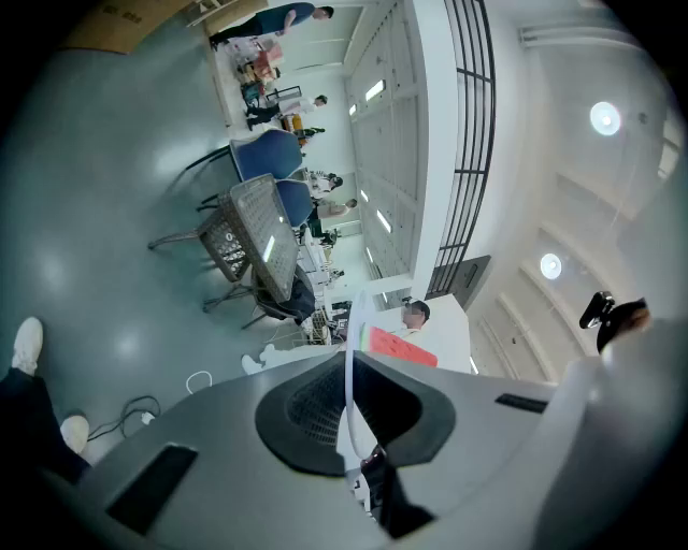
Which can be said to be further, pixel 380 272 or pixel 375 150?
pixel 380 272

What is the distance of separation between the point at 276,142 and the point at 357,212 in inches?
249.89

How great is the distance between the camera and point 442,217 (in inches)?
88.86

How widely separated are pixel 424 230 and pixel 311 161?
5371 millimetres

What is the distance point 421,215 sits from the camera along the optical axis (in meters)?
2.29

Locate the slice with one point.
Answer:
[400,347]

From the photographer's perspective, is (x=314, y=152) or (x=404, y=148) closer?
(x=404, y=148)

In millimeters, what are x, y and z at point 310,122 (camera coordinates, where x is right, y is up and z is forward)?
(-1288, 5308, 4472)

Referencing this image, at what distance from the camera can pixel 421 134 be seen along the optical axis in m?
1.59

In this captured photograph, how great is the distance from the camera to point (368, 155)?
4.53 m

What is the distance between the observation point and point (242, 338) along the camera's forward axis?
118.7cm

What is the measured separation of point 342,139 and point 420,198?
495.3 cm

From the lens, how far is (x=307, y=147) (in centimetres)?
507.2

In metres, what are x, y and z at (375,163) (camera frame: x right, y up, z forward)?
(0.852, 3.173, 4.184)

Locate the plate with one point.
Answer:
(349,345)

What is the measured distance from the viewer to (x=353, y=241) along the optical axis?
25.332ft

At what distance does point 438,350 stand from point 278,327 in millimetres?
3082

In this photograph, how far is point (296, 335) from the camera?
7.525 feet

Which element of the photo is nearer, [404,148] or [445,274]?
[404,148]
